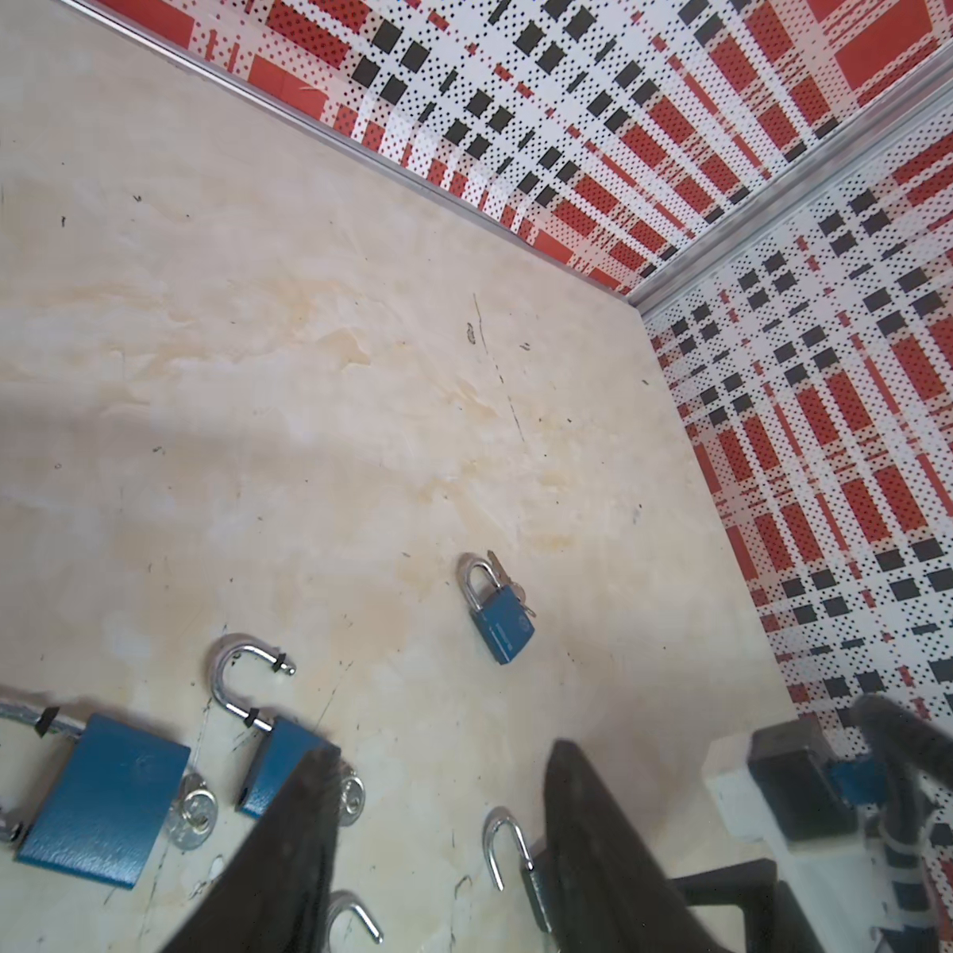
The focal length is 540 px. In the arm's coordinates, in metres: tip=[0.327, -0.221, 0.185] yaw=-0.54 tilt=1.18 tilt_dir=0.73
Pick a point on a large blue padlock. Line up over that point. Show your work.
Large blue padlock: pixel (125, 785)
Where the gripper would land: (178, 834)
Offset right in the image ≈ -0.024 m
Offset up in the image ≈ 0.013 m
Image right, in the arm's axes = (cos(yaw), sin(yaw)) = (cos(-0.54), sin(-0.54)) = (0.858, -0.514)
Image up, in the arm's axes = (-sin(yaw), cos(yaw)) = (0.514, 0.858)
Move = offset right × image right + offset up × image up = -0.024 × (0.858, -0.514) + 0.013 × (0.514, 0.858) = (-0.014, 0.023) m
New position = tip + move = (0.327, -0.221) + (-0.014, 0.023) = (0.313, -0.198) m
Length of the move = √((-0.014)² + 0.023²) = 0.027 m
Lined up already (within 0.02 m)? 0.027 ≥ 0.02, so no
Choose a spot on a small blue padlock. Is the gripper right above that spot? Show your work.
Small blue padlock: pixel (501, 613)
Where the gripper would land: (178, 834)
Offset right in the image ≈ 0.168 m
Offset up in the image ≈ 0.117 m
Image right, in the arm's axes = (cos(yaw), sin(yaw)) = (cos(-0.54), sin(-0.54)) = (0.858, -0.514)
Image up, in the arm's axes = (-sin(yaw), cos(yaw)) = (0.514, 0.858)
Move = offset right × image right + offset up × image up = 0.168 × (0.858, -0.514) + 0.117 × (0.514, 0.858) = (0.204, 0.014) m
New position = tip + move = (0.327, -0.221) + (0.204, 0.014) = (0.531, -0.207) m
Length of the move = √(0.204² + 0.014²) = 0.204 m
Lined up (within 0.02 m)? 0.204 ≥ 0.02, so no
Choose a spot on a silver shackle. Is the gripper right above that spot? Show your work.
Silver shackle: pixel (273, 657)
Where the gripper would land: (178, 834)
Offset right in the image ≈ 0.026 m
Offset up in the image ≈ 0.067 m
Image right, in the arm's axes = (cos(yaw), sin(yaw)) = (cos(-0.54), sin(-0.54)) = (0.858, -0.514)
Image up, in the arm's axes = (-sin(yaw), cos(yaw)) = (0.514, 0.858)
Move = offset right × image right + offset up × image up = 0.026 × (0.858, -0.514) + 0.067 × (0.514, 0.858) = (0.057, 0.044) m
New position = tip + move = (0.327, -0.221) + (0.057, 0.044) = (0.384, -0.177) m
Length of the move = √(0.057² + 0.044²) = 0.072 m
Lined up (within 0.02 m)? 0.072 ≥ 0.02, so no
